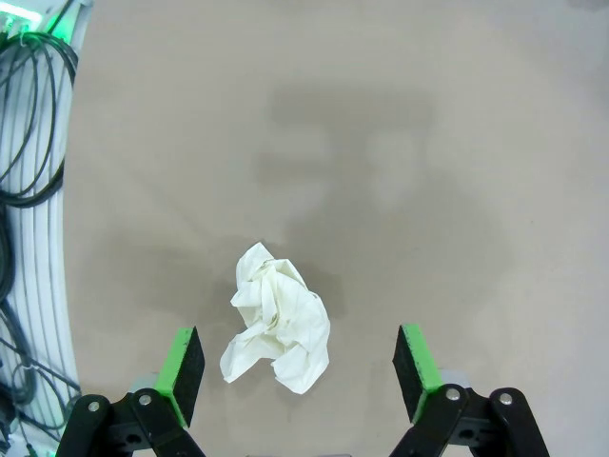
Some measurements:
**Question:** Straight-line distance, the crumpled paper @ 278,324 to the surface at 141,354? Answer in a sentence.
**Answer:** The distance from the crumpled paper @ 278,324 to the surface at 141,354 is 10.9 centimeters.

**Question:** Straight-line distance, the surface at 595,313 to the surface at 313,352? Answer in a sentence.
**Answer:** The distance from the surface at 595,313 to the surface at 313,352 is 18.9 centimeters.

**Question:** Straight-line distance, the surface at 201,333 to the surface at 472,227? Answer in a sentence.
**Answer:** The distance from the surface at 201,333 to the surface at 472,227 is 15.7 centimeters.

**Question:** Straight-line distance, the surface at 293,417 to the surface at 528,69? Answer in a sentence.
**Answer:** The distance from the surface at 293,417 to the surface at 528,69 is 24.3 centimeters.

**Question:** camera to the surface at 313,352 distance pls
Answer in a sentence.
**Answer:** The surface at 313,352 sits 14.3 centimeters from the camera.

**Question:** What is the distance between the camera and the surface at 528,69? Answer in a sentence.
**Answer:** The z-distance from the camera to the surface at 528,69 is 14.5 centimeters.

